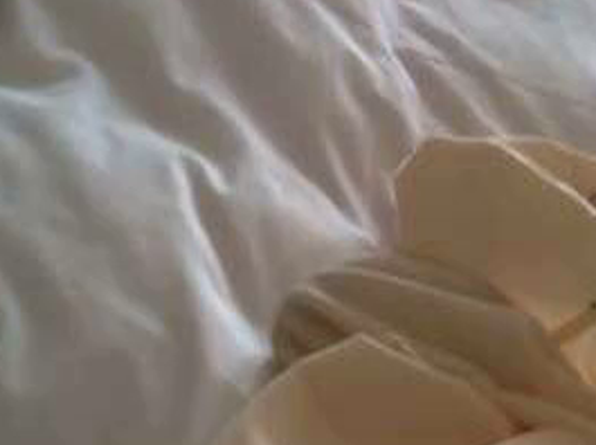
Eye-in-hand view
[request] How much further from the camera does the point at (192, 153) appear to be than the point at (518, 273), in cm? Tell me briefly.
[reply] Close to 8.2 cm.
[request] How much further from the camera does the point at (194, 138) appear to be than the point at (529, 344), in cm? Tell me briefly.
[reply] Close to 12.7 cm.
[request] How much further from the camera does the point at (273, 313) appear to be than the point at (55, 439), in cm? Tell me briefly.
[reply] Close to 6.8 cm.
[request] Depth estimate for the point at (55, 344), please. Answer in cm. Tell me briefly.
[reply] Depth: 37.2 cm.
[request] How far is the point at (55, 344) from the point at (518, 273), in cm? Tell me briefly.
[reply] I'd say 24.1 cm.
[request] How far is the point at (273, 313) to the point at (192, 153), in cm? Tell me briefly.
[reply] They're about 10.9 cm apart.
